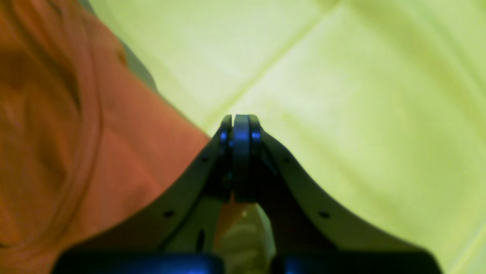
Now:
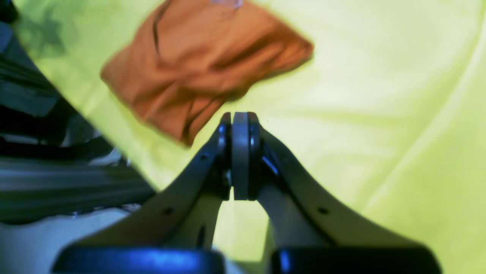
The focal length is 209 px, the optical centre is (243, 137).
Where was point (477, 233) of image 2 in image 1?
out of view
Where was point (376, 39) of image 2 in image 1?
[394, 196]
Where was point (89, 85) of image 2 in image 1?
out of view
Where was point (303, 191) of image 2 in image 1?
on the gripper
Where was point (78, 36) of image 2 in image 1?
out of view
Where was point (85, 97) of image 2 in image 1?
out of view
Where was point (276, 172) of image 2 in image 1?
on the gripper
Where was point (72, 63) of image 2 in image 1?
out of view
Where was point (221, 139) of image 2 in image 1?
on the gripper
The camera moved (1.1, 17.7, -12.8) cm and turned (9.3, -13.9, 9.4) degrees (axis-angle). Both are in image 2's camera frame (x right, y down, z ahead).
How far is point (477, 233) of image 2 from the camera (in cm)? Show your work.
Same point in image 1: out of view, so can't triangulate
Depth by eye ≈ 21.6 cm
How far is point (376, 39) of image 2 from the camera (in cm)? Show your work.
Same point in image 1: (394, 196)
Lens distortion: small
With the camera's turn undone = (394, 196) rotated by (-9.3, 13.9, -9.4) degrees = (519, 217)
Disparity in y = 217 − 39 = 178 px
Pixels from centre = 217 − 137 = 80 px
Depth = (focal length × move down − pixels from centre × move ahead) ÷ disparity = (209 × 17.7 − 80 × (-12.8)) ÷ 178 = (3699.3 − (-1024)) ÷ 178 = 4723.3 ÷ 178 = 26.5 cm
